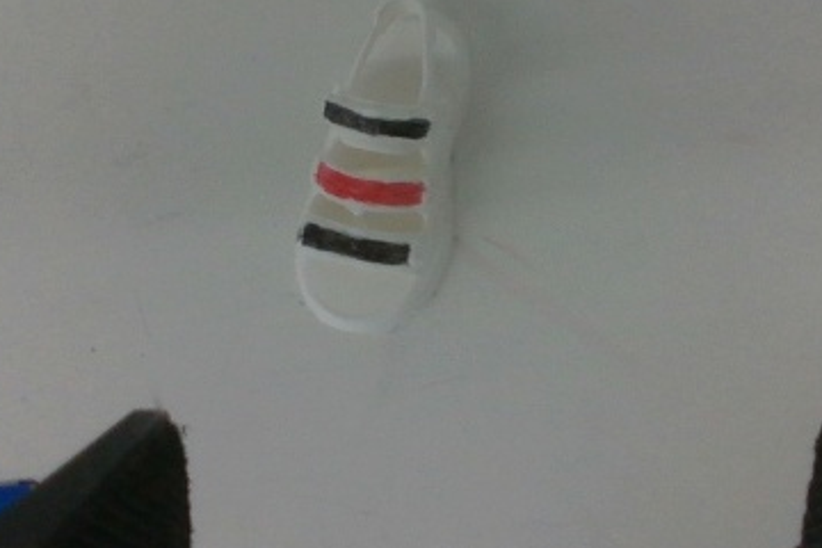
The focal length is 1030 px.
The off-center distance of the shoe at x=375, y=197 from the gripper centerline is 0.029 m to the left.
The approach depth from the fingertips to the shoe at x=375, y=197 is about 0.241 m.
